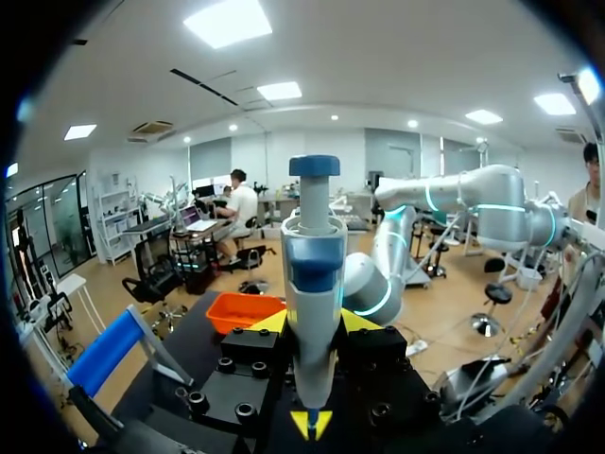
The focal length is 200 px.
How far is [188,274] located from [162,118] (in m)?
2.88

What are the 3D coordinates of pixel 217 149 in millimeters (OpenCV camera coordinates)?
(-2822, -2594, 5169)

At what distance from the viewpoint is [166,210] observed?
220.2 centimetres

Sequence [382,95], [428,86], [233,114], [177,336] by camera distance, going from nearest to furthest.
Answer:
1. [177,336]
2. [428,86]
3. [382,95]
4. [233,114]

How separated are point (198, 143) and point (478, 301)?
7.34m

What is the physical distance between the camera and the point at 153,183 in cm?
403.4

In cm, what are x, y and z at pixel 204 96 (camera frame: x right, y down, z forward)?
(-162.7, -211.5, 217.8)

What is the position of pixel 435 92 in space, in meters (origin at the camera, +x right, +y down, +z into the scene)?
(1.865, -2.177, 2.010)

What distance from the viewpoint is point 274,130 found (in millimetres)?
4803

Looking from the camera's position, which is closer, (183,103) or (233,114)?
(183,103)

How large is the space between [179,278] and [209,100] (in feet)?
9.01

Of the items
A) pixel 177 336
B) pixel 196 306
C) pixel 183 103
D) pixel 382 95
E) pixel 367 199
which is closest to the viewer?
pixel 177 336

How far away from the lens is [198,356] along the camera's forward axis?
0.48 metres

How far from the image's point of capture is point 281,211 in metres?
4.00

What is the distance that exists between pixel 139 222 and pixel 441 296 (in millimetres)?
5969

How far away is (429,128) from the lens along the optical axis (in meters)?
3.82

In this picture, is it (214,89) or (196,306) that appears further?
(214,89)

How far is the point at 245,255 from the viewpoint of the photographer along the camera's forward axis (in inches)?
75.35

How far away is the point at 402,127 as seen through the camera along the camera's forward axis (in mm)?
4211

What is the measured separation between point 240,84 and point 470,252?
15.416 feet

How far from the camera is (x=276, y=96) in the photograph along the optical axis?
262.2 cm

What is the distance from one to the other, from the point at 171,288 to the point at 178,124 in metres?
3.58

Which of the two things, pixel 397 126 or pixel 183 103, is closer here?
pixel 183 103
